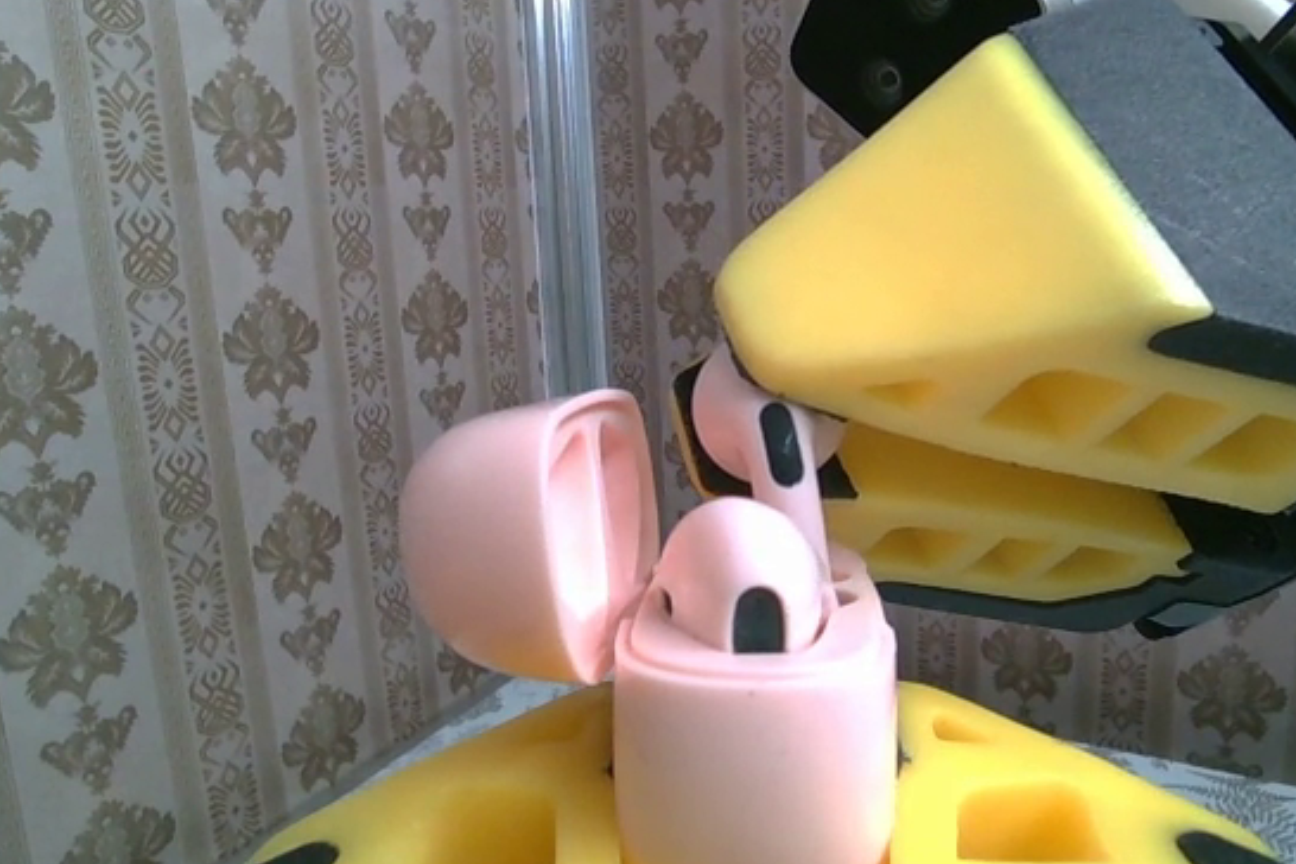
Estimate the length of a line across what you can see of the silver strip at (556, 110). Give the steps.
True size ≈ 5.0 cm
Opposite edges: (529, 112), (588, 108)
Size in pixels = √((588 - 529)² + (112 - 108)²) = 59 px
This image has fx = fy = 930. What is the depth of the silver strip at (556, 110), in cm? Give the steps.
Depth = focal length · true size / size in pixels = 930 · 5.0 / 59 = 78.8 cm
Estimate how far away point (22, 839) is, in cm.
46.6
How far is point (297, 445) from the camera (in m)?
0.600
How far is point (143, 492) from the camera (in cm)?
51.2
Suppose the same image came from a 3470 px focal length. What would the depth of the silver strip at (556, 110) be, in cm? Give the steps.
Depth = focal length · true size / size in pixels = 3470 · 5.0 / 59 = 294.1 cm
